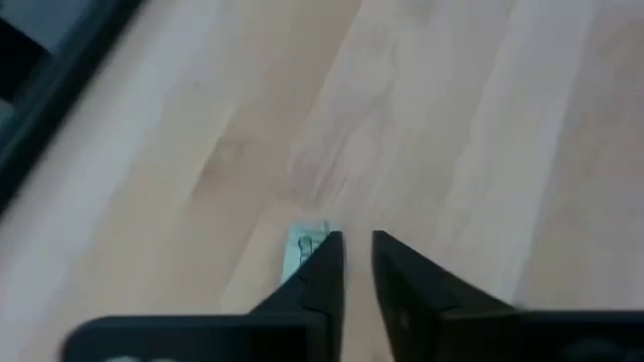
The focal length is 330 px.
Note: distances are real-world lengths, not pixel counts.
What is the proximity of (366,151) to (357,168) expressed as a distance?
11 mm

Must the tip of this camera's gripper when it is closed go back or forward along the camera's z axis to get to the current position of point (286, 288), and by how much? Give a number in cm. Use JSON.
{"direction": "back", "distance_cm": 4.2}

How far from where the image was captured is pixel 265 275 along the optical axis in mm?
171

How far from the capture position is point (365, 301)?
0.162 metres

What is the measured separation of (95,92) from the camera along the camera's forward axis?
0.710ft

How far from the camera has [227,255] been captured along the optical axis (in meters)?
0.176

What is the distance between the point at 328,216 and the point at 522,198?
10.1 cm

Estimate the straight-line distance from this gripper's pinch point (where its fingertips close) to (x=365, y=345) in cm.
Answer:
7.6

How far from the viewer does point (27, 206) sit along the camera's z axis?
0.650 ft

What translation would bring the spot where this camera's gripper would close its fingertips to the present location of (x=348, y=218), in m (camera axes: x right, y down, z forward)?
(0.003, -0.001, 0.064)

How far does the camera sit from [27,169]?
0.674 feet

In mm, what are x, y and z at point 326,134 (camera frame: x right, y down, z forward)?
(1, -29, 189)

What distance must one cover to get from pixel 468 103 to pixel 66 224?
0.246 meters

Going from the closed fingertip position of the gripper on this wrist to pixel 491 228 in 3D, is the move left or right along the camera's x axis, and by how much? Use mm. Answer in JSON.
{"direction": "right", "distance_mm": 74}

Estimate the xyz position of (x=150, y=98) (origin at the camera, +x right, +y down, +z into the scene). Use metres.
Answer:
(-0.113, -0.056, 0.210)

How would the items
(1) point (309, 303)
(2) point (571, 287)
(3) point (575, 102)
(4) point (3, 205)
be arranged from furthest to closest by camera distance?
(4) point (3, 205), (3) point (575, 102), (2) point (571, 287), (1) point (309, 303)

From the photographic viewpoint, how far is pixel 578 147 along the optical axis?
17.0cm

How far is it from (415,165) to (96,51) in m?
0.227

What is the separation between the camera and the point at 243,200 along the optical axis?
184 mm

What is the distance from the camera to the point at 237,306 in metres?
0.168

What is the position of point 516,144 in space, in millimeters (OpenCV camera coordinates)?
(104, -22, 175)

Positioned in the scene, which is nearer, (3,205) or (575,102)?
(575,102)

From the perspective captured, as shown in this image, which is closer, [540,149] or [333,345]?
[333,345]

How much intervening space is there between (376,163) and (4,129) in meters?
0.227

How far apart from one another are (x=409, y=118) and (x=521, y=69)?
7.1cm

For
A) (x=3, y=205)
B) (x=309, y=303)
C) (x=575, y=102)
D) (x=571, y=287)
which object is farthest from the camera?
(x=3, y=205)

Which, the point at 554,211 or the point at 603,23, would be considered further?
the point at 603,23
